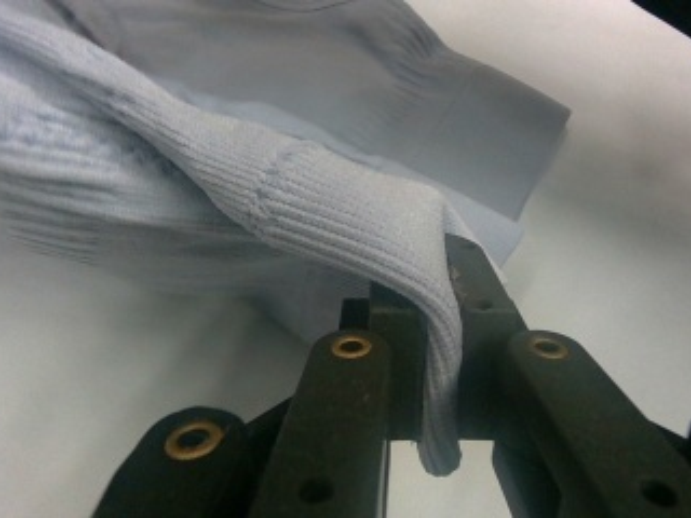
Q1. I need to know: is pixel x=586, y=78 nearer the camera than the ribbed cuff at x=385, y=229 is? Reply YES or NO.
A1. NO

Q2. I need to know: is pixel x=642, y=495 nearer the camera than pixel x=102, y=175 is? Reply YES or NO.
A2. YES

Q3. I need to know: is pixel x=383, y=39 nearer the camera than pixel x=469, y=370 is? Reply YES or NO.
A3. NO

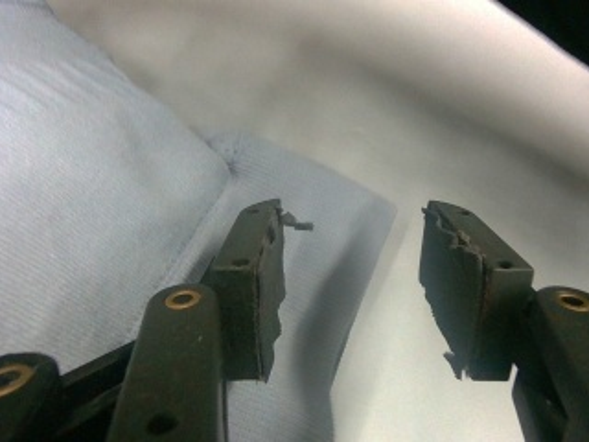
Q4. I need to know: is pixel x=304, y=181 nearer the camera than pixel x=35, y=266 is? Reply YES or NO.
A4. NO

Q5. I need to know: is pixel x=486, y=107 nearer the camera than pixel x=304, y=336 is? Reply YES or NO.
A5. NO

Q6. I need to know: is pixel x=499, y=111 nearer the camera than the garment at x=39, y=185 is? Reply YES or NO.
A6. NO

